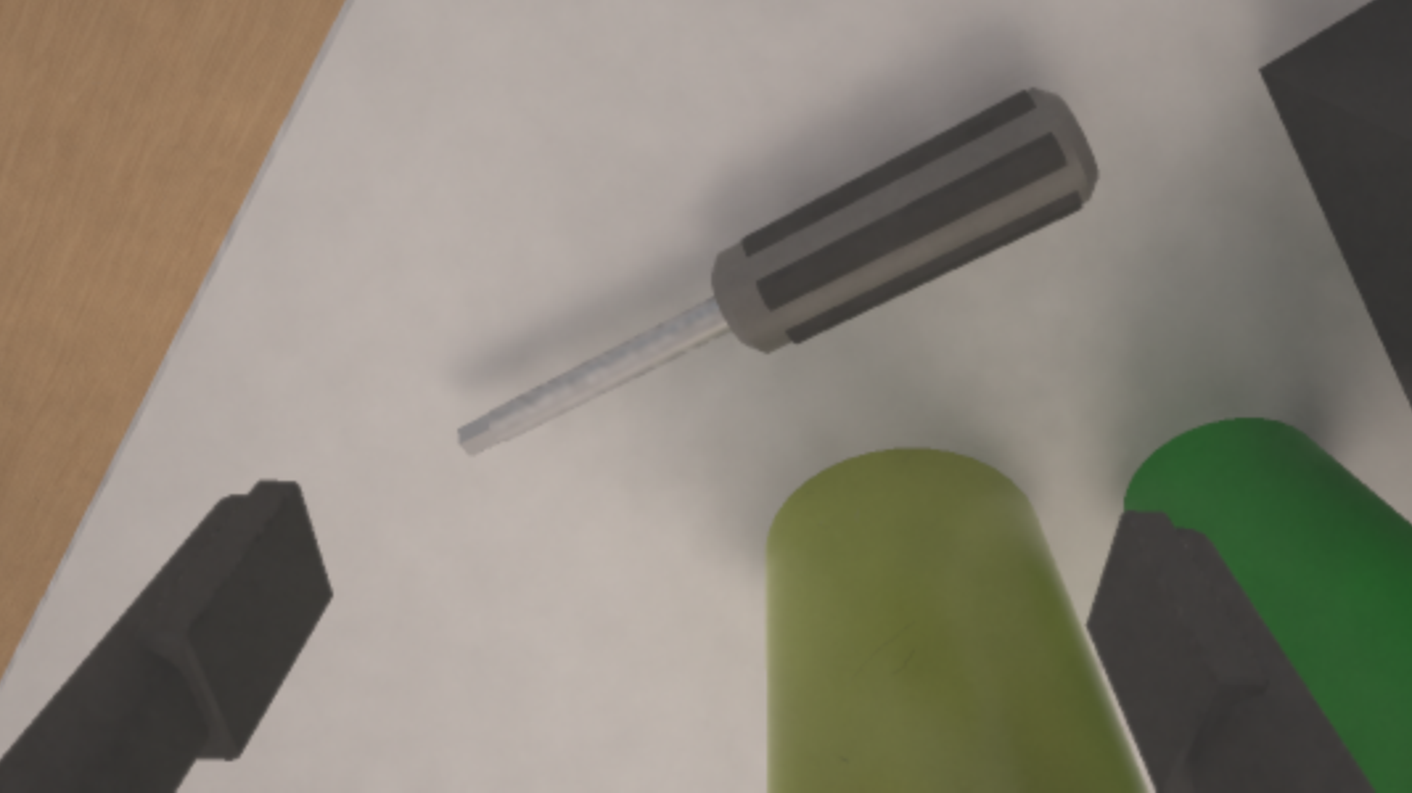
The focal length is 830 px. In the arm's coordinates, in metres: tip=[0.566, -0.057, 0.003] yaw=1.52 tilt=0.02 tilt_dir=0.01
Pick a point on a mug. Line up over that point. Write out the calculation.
Mug: pixel (929, 641)
Where the gripper would land: (723, 316)
Offset right in the image ≈ 0.042 m
Offset up in the image ≈ -0.050 m
Image right, in the arm's axes = (cos(yaw), sin(yaw)) = (cos(1.52), sin(1.52)) = (0.051, 0.999)
Image up, in the arm's axes = (-sin(yaw), cos(yaw)) = (-0.999, 0.051)
Move = offset right * image right + offset up * image up = 0.042 * (0.051, 0.999) + (-0.050) * (-0.999, 0.051) = (0.052, 0.039) m
New position = tip + move = (0.566, -0.057) + (0.052, 0.039) = (0.618, -0.018) m
Distance to move = sqrt(0.052^2 + 0.039^2) = 0.065 m
Lined up before moving (within 0.02 m)? 0.065 >= 0.02, so no
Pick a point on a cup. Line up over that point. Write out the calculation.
Cup: pixel (1371, 614)
Where the gripper would land: (723, 316)
Offset right in the image ≈ 0.116 m
Offset up in the image ≈ -0.032 m
Image right, in the arm's axes = (cos(yaw), sin(yaw)) = (cos(1.52), sin(1.52)) = (0.051, 0.999)
Image up, in the arm's axes = (-sin(yaw), cos(yaw)) = (-0.999, 0.051)
Move = offset right * image right + offset up * image up = 0.116 * (0.051, 0.999) + (-0.032) * (-0.999, 0.051) = (0.038, 0.114) m
New position = tip + move = (0.566, -0.057) + (0.038, 0.114) = (0.604, 0.057) m
Distance to move = sqrt(0.038^2 + 0.114^2) = 0.120 m
Lined up before moving (within 0.02 m)? 0.120 >= 0.02, so no
